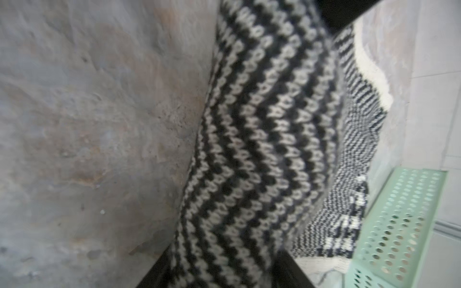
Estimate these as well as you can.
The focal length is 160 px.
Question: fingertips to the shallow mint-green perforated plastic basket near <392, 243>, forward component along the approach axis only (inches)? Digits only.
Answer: 4.6

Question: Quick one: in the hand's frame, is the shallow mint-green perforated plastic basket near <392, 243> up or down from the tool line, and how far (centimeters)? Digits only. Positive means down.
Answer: 17.0

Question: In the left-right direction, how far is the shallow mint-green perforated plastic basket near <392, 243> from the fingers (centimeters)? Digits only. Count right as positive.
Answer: 28.2

